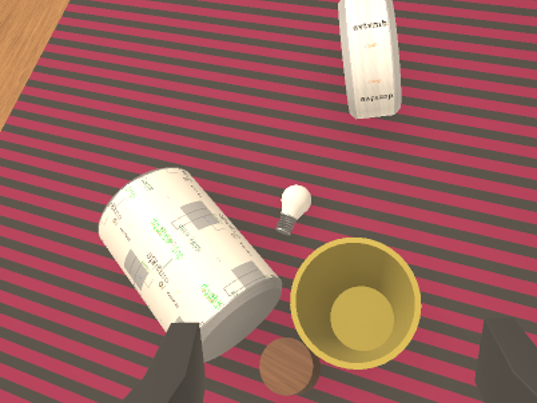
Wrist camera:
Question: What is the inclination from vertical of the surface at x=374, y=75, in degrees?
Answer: 39°

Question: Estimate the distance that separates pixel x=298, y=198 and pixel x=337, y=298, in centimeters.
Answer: 7.2 cm

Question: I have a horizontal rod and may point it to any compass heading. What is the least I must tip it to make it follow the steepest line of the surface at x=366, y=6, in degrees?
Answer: 15°

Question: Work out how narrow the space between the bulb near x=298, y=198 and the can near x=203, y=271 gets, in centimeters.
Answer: 2.4 cm

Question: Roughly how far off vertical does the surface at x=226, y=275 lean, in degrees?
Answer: 64°

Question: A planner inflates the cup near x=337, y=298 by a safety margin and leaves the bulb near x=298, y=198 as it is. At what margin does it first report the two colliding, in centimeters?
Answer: 4.7 cm

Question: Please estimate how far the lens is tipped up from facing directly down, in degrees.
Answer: 23°

